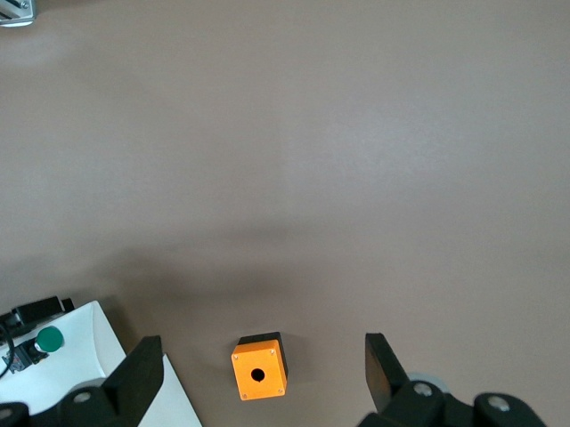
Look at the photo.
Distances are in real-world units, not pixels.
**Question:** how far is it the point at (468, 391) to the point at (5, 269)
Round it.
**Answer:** 85 centimeters

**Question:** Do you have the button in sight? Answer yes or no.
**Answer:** yes

